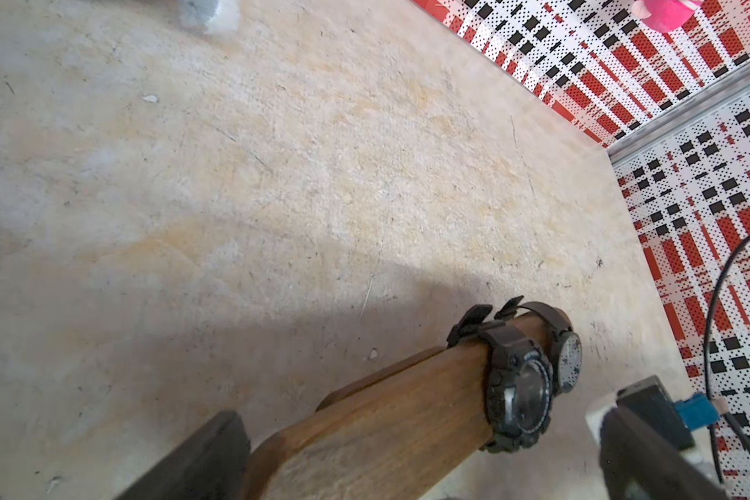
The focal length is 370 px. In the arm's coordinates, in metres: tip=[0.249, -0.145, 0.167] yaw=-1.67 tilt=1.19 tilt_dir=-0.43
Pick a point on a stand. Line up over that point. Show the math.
Stand: at (389, 441)
Spot straight below the gripper: (304, 449)
Offset right in the image ≈ 0.040 m
Offset up in the image ≈ 0.005 m
Image right, in the arm's axes = (cos(yaw), sin(yaw)) = (cos(-1.67), sin(-1.67)) = (-0.099, -0.995)
Image up, in the arm's axes = (-sin(yaw), cos(yaw)) = (0.995, -0.099)
Move = offset right × image right + offset up × image up = 0.040 × (-0.099, -0.995) + 0.005 × (0.995, -0.099) = (0.001, -0.040) m
New position = tip + move = (0.249, -0.145) + (0.001, -0.040) = (0.250, -0.185) m
Distance to move = √(0.001² + (-0.040)²) = 0.040 m
Lined up before the move (within 0.02 m)? 0.040 ≥ 0.02, so no
